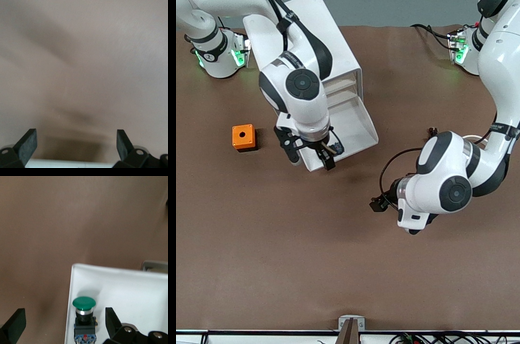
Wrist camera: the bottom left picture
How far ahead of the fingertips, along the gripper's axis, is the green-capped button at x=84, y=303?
8.0cm
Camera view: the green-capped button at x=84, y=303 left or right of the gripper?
right
